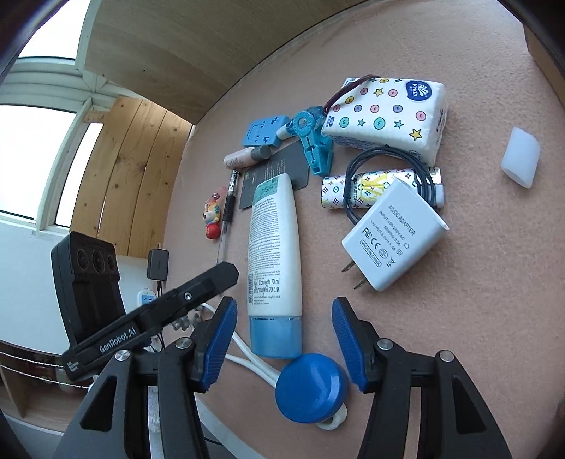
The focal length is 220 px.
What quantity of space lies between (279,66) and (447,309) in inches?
13.66

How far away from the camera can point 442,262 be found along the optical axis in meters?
0.09

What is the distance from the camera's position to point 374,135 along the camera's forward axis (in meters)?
0.10

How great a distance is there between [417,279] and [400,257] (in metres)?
0.03

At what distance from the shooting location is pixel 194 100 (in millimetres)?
399

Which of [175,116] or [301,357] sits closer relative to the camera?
[301,357]

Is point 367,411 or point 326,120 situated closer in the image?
point 367,411

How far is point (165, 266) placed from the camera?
0.41 metres

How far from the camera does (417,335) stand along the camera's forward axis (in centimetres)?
9.6

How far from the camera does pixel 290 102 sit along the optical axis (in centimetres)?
20.6

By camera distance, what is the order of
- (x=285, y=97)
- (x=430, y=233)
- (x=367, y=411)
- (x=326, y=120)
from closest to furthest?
(x=430, y=233) < (x=367, y=411) < (x=326, y=120) < (x=285, y=97)

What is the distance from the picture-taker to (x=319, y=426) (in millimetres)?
109

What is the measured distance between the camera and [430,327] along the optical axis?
0.301 feet

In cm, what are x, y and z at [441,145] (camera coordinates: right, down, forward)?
(9.6, -6.1, 9.7)

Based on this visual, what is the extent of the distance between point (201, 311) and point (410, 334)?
0.25 m

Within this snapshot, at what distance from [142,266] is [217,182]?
34.7cm

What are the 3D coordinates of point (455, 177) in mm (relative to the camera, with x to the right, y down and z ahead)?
(97, -38, 90)

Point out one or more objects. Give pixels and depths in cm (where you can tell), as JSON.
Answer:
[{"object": "round blue disc", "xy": [311, 387], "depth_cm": 11.2}, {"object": "charger plug", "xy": [392, 235], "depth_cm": 9.2}, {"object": "coiled cable", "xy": [385, 177]}, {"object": "tissue pack", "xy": [388, 113], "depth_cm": 9.5}]
